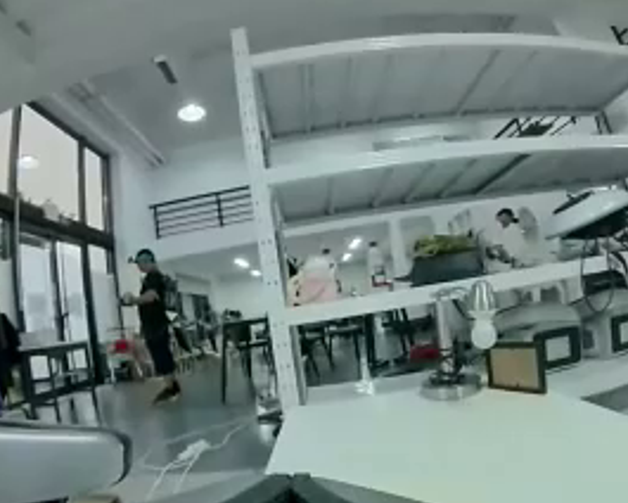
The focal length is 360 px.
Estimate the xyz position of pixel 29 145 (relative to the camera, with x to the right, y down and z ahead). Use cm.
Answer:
(-394.8, -157.7, 414.4)

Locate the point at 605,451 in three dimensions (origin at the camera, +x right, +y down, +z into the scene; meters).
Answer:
(0.402, 0.260, 0.366)

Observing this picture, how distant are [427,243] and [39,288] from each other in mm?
4853

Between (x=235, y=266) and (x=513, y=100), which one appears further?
(x=235, y=266)

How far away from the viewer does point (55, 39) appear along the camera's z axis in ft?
5.538

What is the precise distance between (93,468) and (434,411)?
2.359ft

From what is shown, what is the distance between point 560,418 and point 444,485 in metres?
0.282

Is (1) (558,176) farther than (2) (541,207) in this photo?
No

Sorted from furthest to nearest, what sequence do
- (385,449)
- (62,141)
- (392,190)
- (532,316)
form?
(62,141) → (392,190) → (532,316) → (385,449)

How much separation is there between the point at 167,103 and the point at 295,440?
5.916 m

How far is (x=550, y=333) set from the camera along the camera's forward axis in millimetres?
1147

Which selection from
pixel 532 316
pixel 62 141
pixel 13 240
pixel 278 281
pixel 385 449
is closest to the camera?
pixel 385 449

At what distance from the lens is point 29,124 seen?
4.167 metres

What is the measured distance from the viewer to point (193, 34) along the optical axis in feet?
6.058

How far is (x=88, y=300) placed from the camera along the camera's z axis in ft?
15.624

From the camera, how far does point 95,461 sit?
0.400ft

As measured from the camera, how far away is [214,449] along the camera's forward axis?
1793 mm

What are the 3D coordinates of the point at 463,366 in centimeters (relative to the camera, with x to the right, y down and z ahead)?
(38.2, 28.6, 84.4)

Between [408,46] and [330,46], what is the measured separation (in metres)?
0.261

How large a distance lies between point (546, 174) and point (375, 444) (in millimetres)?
1393

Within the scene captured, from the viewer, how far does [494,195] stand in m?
1.654

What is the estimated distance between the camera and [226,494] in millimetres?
85

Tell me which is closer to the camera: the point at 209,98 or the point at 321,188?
the point at 321,188
